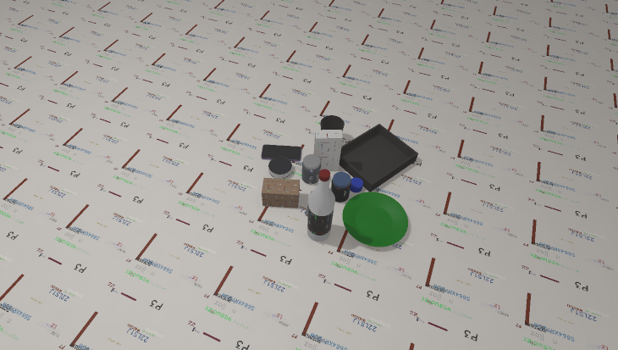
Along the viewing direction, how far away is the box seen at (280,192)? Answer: 1.29 metres
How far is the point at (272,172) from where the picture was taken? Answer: 1.41 metres
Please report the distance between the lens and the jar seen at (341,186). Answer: 1.30 metres
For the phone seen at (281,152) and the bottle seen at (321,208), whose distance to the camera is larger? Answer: the phone
